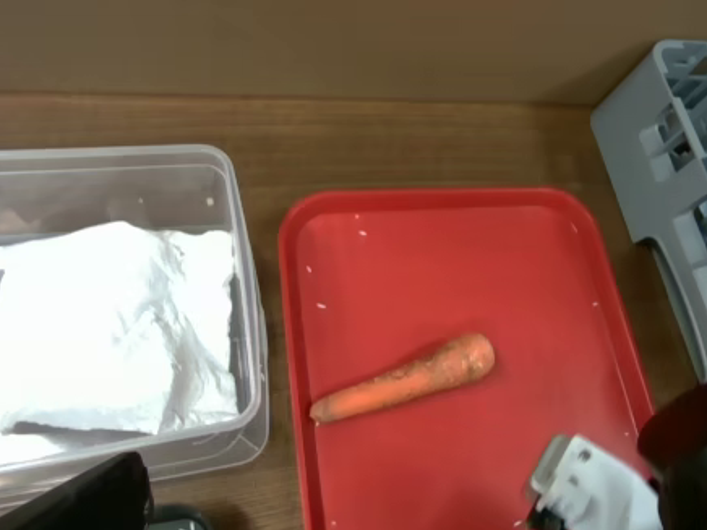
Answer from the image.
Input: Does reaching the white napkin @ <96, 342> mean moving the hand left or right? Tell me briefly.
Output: I'm going with left.
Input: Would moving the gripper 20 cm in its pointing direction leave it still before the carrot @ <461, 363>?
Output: yes
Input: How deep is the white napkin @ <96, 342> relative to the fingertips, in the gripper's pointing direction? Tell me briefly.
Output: The white napkin @ <96, 342>: 20.8 cm.
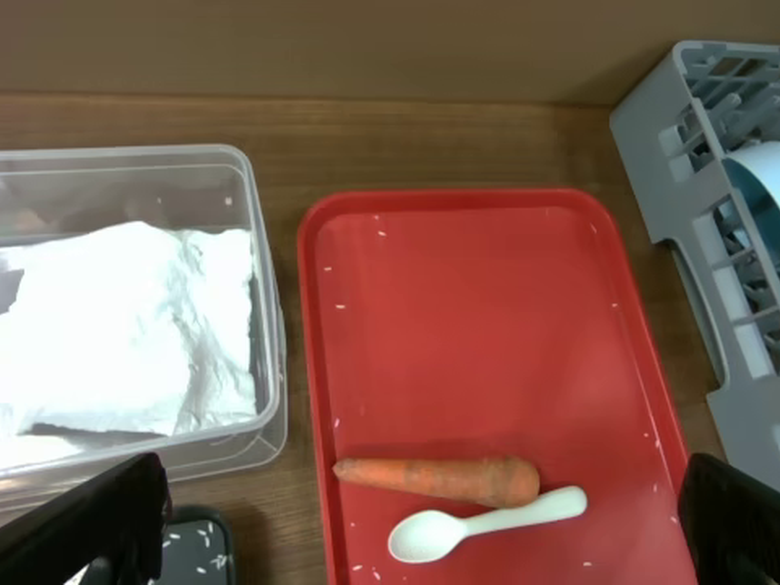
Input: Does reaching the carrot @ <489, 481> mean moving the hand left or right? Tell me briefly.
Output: I'm going with right.
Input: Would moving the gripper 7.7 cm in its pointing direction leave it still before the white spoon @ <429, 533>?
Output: yes
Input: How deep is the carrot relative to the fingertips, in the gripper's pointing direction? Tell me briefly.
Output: The carrot: 20.3 cm.
